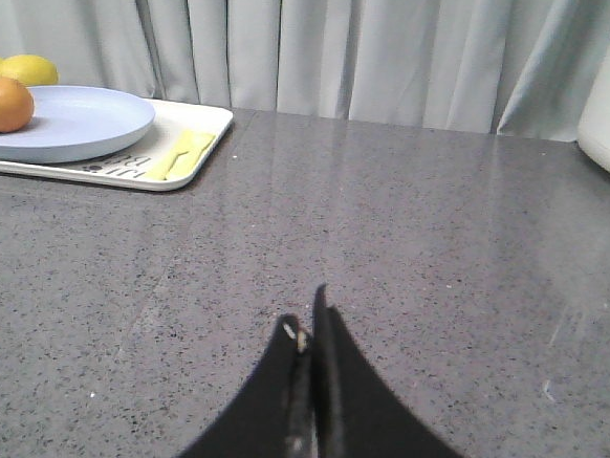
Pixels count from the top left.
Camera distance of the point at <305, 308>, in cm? 38
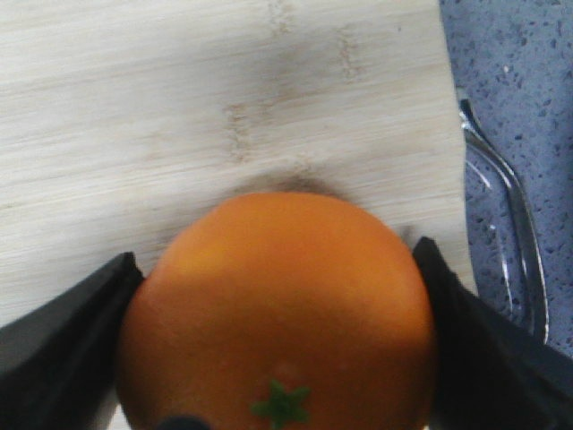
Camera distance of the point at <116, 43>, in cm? 14
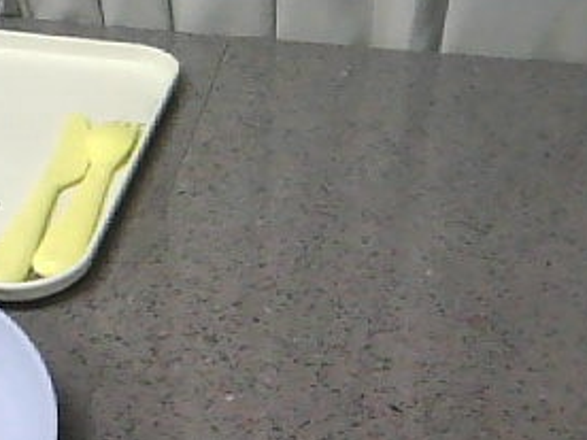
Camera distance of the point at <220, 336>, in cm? 45
